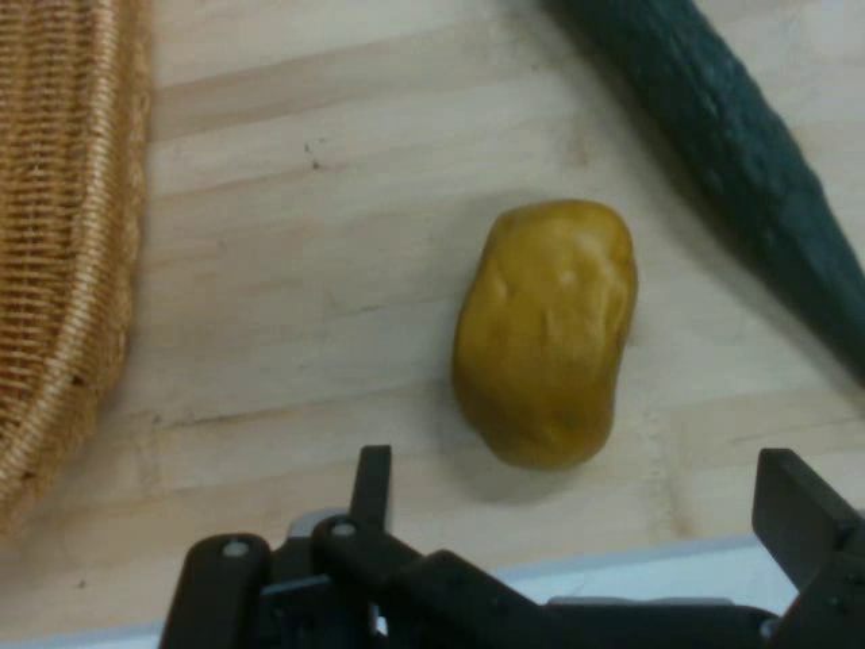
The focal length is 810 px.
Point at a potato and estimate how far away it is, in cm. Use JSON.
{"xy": [546, 330], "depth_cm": 25.5}
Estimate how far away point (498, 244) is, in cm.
26.9
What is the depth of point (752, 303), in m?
0.30
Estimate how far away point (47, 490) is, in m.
0.32
